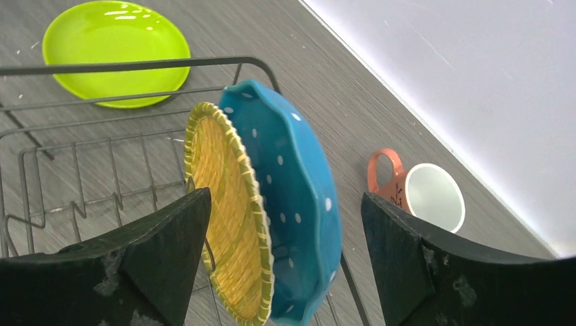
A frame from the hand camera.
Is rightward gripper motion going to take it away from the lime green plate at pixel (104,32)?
yes
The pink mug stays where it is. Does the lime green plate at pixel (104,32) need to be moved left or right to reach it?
right
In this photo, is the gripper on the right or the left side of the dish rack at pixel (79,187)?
right
